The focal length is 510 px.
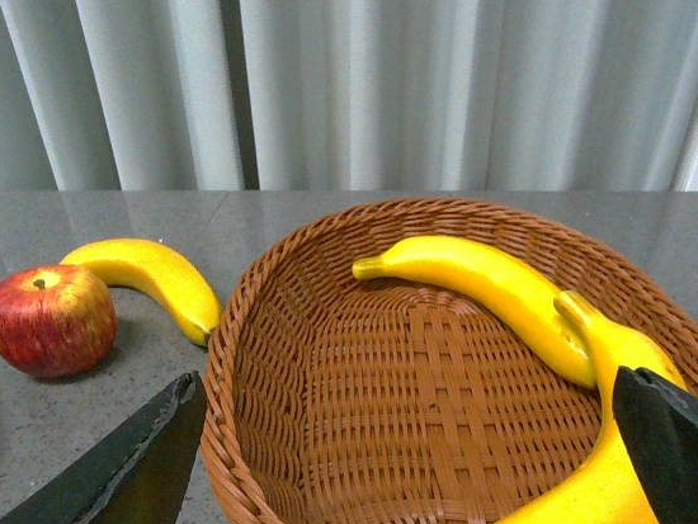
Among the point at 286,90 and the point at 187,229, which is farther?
the point at 286,90

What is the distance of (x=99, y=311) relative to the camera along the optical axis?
332 mm

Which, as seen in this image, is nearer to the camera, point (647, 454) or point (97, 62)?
point (647, 454)

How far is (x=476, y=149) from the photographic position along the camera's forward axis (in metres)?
0.634

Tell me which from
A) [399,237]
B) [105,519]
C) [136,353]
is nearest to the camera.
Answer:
[105,519]

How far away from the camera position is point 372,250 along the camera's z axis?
41.0cm

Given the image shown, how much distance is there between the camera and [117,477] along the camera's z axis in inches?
2.76

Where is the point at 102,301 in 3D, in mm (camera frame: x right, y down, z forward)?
(-165, 26, 337)

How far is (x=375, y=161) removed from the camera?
2.057 ft

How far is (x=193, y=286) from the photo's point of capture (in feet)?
1.219

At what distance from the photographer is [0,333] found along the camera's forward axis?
1.004 feet

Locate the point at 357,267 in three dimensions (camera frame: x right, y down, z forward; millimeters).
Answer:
(6, 4, 388)

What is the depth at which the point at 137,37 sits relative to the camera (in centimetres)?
57.6

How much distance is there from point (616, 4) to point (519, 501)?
21.65 inches

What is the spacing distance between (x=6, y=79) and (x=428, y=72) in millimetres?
509

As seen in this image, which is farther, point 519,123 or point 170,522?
point 519,123

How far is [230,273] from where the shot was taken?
17.83 inches

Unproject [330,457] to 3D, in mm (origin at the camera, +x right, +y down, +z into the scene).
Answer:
(-9, 101, 259)

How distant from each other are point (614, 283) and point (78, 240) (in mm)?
492

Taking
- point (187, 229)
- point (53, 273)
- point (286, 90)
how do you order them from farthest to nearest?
1. point (286, 90)
2. point (187, 229)
3. point (53, 273)

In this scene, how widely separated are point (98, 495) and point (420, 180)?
0.629 metres

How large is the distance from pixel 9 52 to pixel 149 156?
0.639 ft

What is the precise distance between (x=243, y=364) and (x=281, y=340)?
0.053 metres
